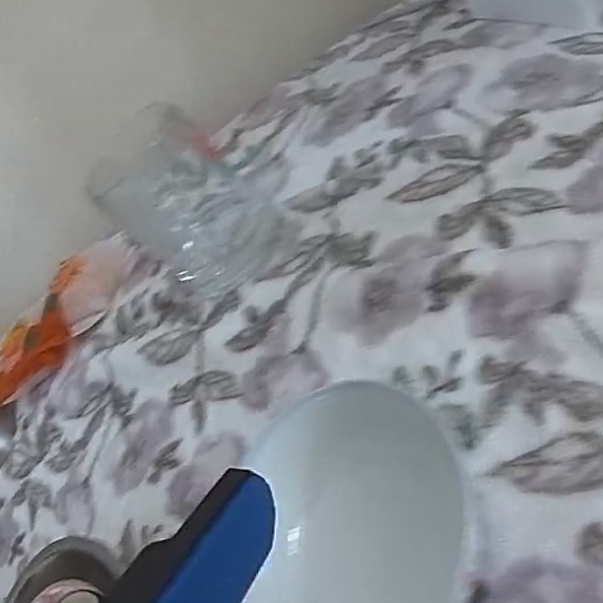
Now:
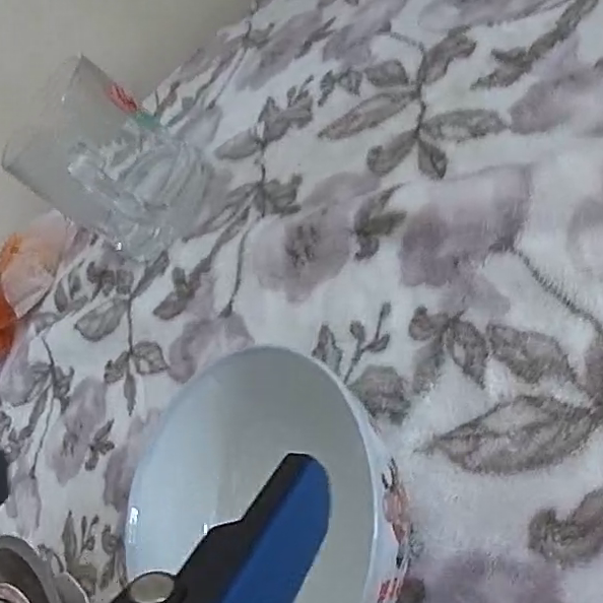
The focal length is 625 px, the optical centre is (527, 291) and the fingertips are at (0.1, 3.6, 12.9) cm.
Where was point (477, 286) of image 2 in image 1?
[537, 341]
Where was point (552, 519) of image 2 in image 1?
[598, 531]
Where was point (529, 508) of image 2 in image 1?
[579, 521]
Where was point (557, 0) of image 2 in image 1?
out of view
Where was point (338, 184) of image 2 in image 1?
[410, 244]
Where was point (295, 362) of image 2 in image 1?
[394, 398]
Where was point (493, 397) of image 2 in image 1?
[551, 432]
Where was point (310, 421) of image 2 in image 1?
[404, 448]
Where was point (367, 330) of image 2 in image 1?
[440, 373]
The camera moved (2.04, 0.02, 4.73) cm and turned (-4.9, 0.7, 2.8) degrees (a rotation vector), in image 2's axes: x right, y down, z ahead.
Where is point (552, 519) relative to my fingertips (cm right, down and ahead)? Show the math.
In image 1: (598, 531)
Lens distortion: too large to triangulate
Depth ≈ 18.1 cm
Right of the camera ≈ 0.8 cm
Down from the camera ≈ 6.9 cm
From the fingertips = (right, down, depth) − fingertips = (0.8, 6.9, 18.1) − (0.1, 3.6, 12.9) = (0.7, 3.3, 5.2) cm
Between the fingers? no
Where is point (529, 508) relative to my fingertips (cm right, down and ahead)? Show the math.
In image 1: (579, 521)
Lens distortion: too large to triangulate
Depth ≈ 18.6 cm
Right of the camera ≈ 0.1 cm
Down from the camera ≈ 6.7 cm
From the fingertips = (right, down, depth) − fingertips = (0.1, 6.7, 18.6) − (0.1, 3.6, 12.9) = (0.0, 3.1, 5.7) cm
Between the fingers? no
